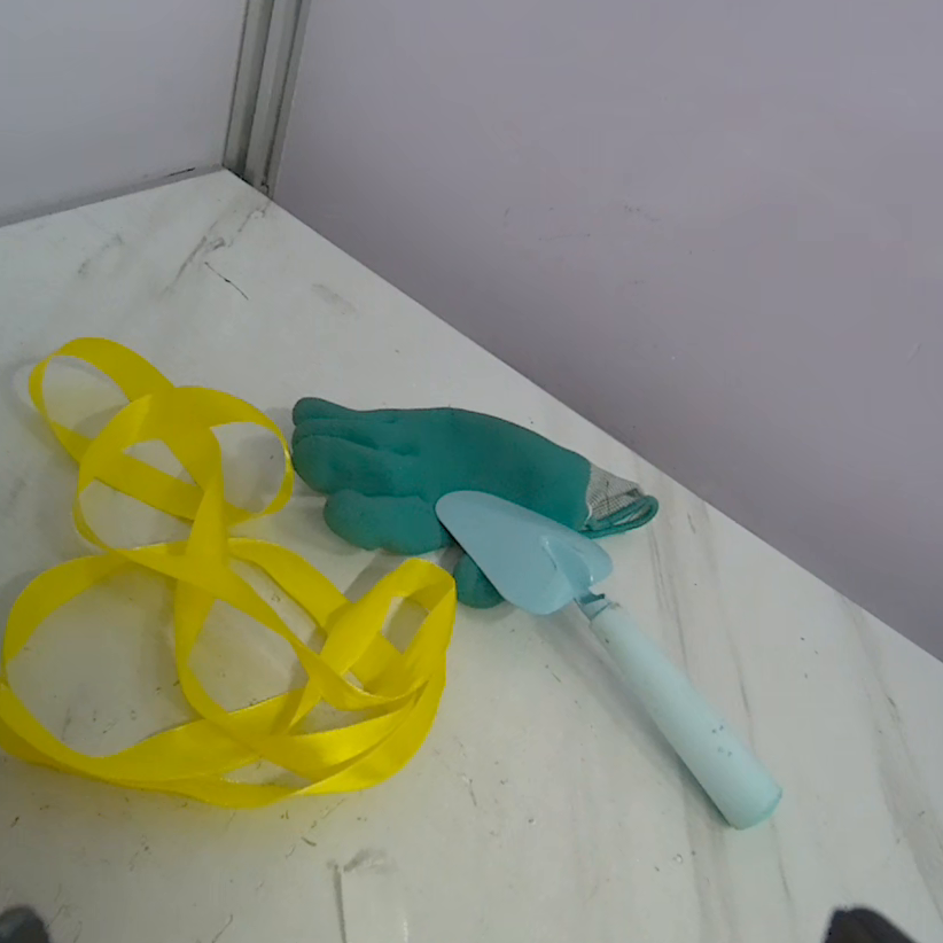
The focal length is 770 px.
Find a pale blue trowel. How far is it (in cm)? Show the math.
Pixel: (547, 570)
Endpoints: (471, 491), (779, 797)
Span in pixels = sqrt((779 - 471)^2 + (797 - 491)^2) = 434 px
Physical span ≈ 19.3 cm
Depth = focal length * physical span / span in pixels = 770 * 19.3 / 434 = 34.2 cm
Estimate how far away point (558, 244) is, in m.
0.542
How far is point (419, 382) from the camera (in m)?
0.469
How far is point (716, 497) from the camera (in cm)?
57.3
